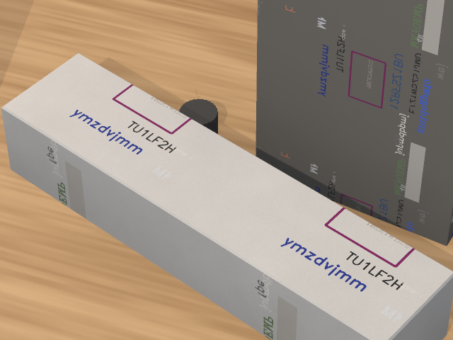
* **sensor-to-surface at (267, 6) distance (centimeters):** 57.2
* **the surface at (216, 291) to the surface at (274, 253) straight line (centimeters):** 3.8
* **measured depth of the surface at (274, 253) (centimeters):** 55.4
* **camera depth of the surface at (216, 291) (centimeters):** 57.9
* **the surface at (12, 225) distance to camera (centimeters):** 61.8
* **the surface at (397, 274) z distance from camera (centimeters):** 54.6
